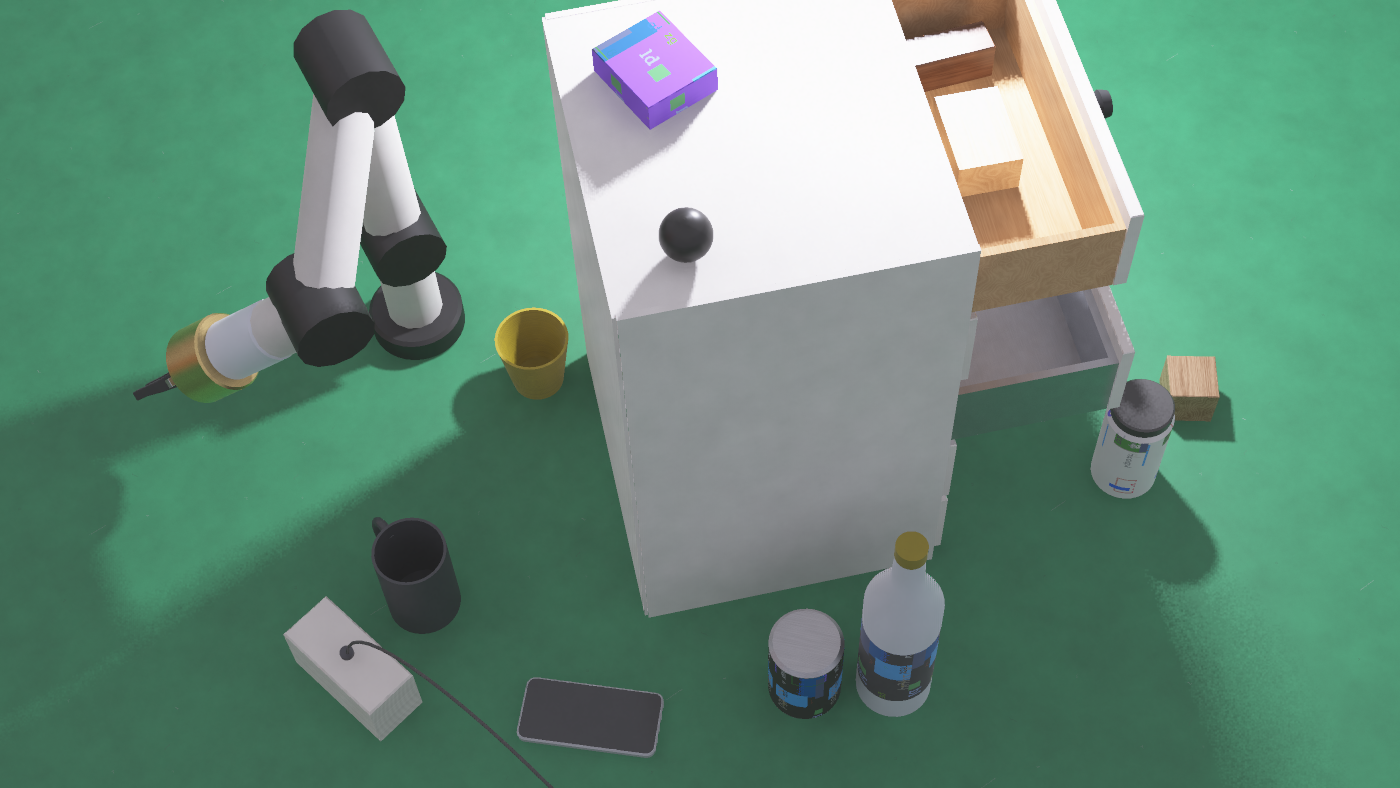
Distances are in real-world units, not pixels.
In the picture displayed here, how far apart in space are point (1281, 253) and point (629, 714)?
92.8 cm

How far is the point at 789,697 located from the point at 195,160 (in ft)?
3.296

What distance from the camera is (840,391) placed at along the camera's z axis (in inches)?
71.01

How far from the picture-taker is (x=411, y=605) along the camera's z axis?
6.718ft

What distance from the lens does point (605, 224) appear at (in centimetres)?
168.5

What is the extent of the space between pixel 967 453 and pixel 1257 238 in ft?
1.480

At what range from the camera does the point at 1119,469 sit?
211.5 cm

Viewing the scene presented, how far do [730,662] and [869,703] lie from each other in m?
0.149

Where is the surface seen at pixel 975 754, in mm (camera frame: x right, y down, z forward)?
(274, 359, 2022)

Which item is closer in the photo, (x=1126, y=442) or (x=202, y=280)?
(x=1126, y=442)

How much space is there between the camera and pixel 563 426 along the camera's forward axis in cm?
223.2

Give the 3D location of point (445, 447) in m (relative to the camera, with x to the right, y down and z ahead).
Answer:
(-0.279, 0.059, 2.222)

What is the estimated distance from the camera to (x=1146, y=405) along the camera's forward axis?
206.2cm

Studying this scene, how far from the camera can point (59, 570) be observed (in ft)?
7.069

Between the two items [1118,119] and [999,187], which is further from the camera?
[1118,119]

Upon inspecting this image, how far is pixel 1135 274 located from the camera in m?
2.319

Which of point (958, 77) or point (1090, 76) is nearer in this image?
point (958, 77)

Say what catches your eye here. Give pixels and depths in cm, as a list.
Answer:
- ball (685, 234): 162.7 cm
- bottle (900, 631): 188.1 cm
